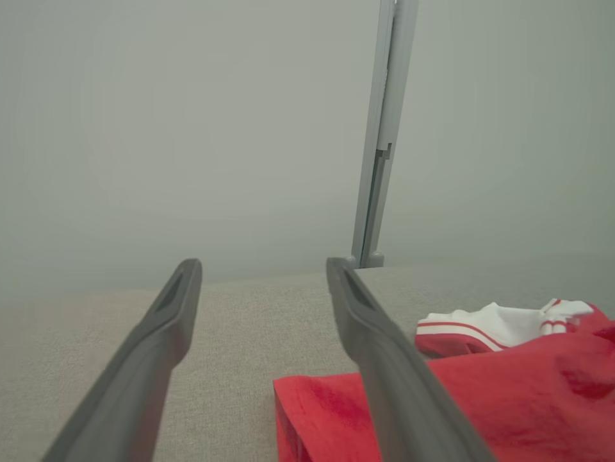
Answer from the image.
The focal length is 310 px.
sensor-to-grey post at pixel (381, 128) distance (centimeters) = 70
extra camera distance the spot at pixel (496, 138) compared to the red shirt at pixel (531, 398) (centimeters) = 58
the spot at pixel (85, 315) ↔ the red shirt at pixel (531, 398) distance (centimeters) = 42
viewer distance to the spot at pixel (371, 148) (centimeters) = 71
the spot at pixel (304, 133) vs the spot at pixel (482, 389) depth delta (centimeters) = 44
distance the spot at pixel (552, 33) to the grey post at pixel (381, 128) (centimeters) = 41
